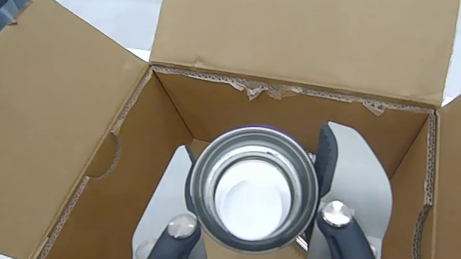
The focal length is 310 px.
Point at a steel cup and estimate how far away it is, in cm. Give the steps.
Position in the image: (244, 206)
Endpoints: (226, 133), (283, 246)
Span in pixels = √((283 − 226)² + (246 − 133)²) = 127 px
Real span ≈ 4.0 cm
Distance = focal length × real span / span in pixels = 310 × 4.0 / 127 = 9.8 cm
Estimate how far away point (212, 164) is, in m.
0.098
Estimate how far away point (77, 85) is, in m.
0.286
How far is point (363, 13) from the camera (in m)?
0.289
